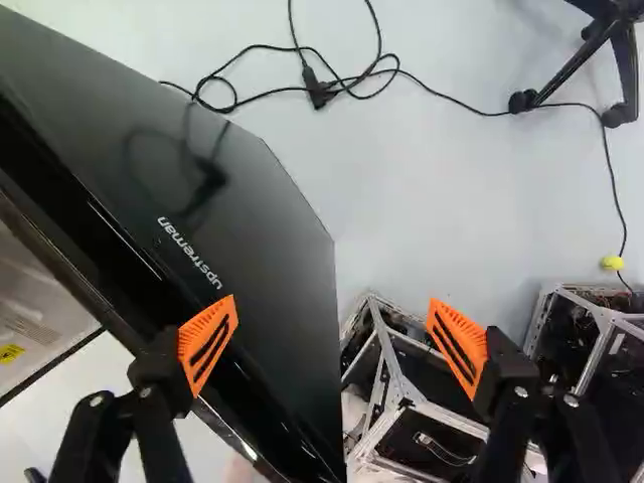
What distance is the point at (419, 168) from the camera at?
885mm
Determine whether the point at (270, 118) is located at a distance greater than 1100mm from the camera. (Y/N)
N
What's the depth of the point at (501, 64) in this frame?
792mm
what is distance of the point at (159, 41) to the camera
765mm
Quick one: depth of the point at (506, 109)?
832mm
